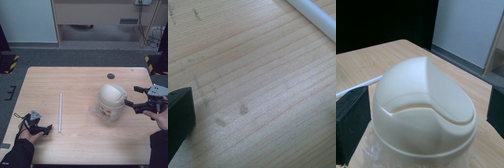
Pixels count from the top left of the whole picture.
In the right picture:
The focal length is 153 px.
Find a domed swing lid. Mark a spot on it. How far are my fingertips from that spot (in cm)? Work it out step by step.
Where the fingertips would meet: at (428, 92), depth ≈ 11.2 cm
Domed swing lid: at (424, 108), depth ≈ 13.6 cm
Ahead = object depth - fingertip depth = 13.6 - 11.2 = 2.4 cm
Right of the fingertips ≈ -0.1 cm
Down from the fingertips ≈ 1.5 cm
Distance = sqrt(ahead^2 + right^2 + down^2) = sqrt(2.4^2 + (-0.1)^2 + 1.5^2) = 2.8 cm
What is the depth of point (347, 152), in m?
0.069
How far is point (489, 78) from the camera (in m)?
1.537
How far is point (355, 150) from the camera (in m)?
0.288
